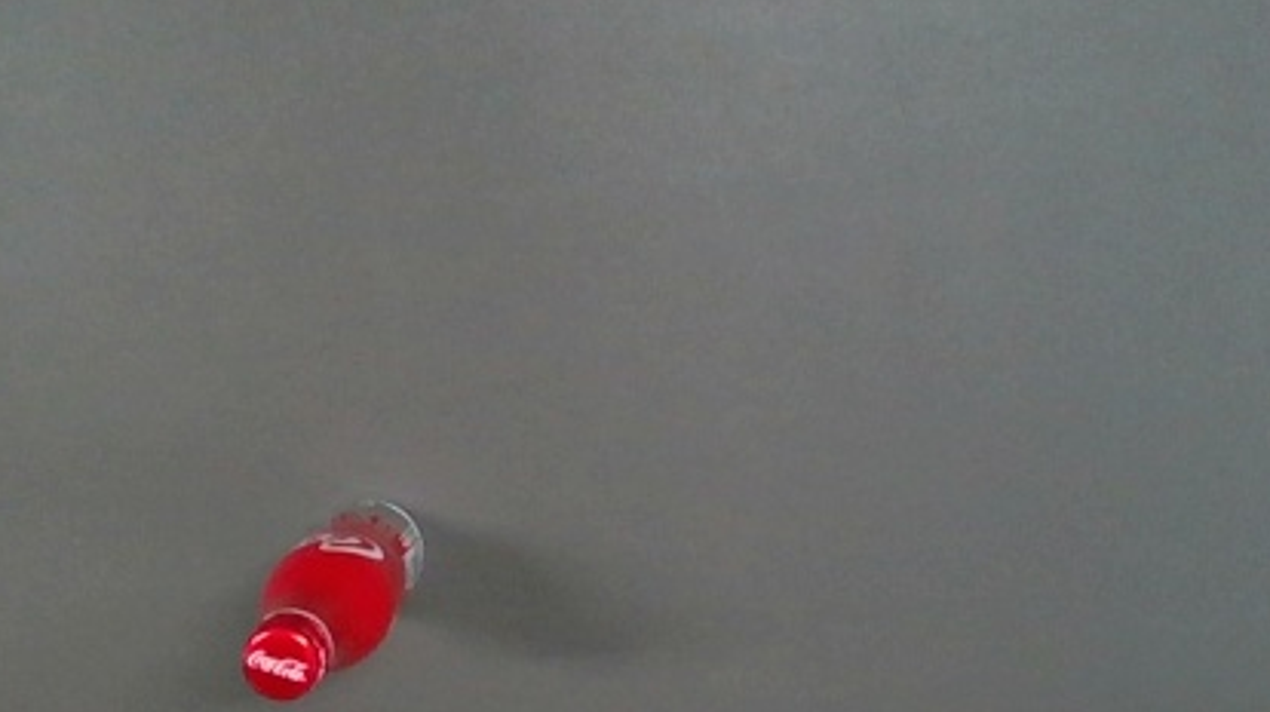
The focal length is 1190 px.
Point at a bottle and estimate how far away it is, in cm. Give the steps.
Pixel: (332, 596)
Edge pixels: (286, 557), (375, 645)
Size in pixels = √((375 - 286)² + (645 - 557)²) = 125 px
Actual size ≈ 5.0 cm
Depth = focal length × actual size / size in pixels = 1190 × 5.0 / 125 = 47.6 cm
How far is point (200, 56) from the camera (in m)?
0.551
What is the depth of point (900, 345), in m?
0.566
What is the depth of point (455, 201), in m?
0.559
